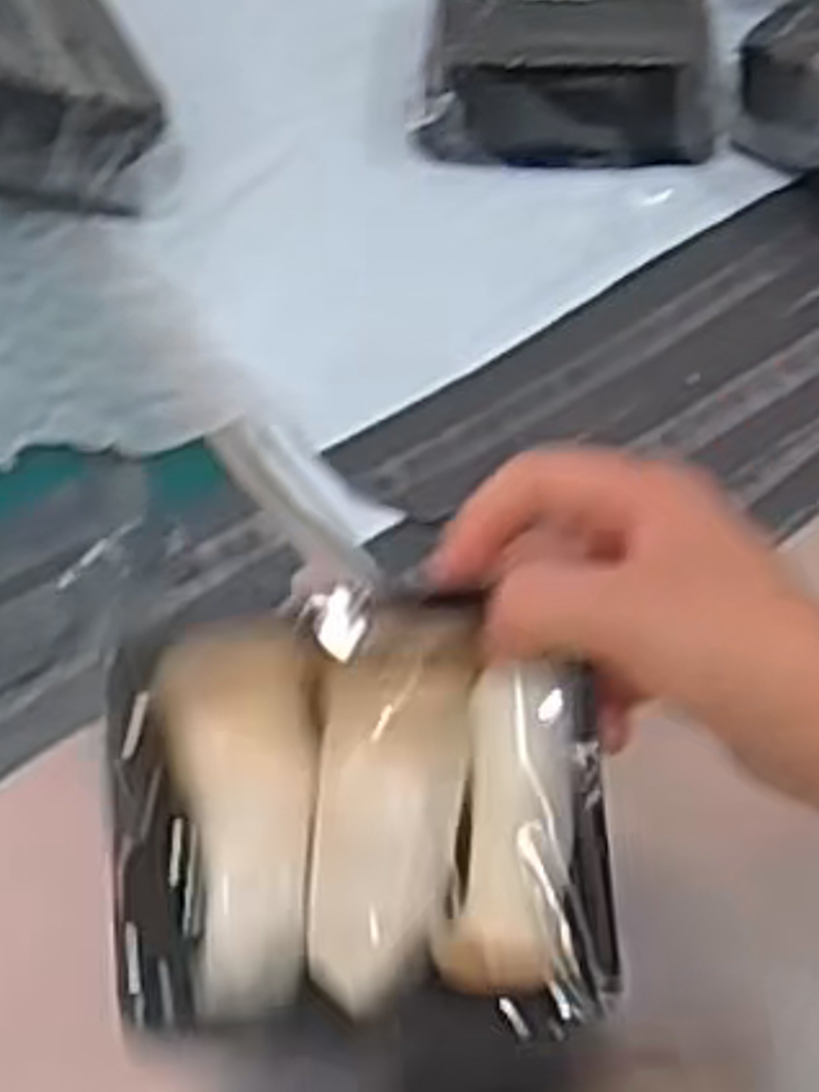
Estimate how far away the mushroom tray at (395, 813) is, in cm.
47.1
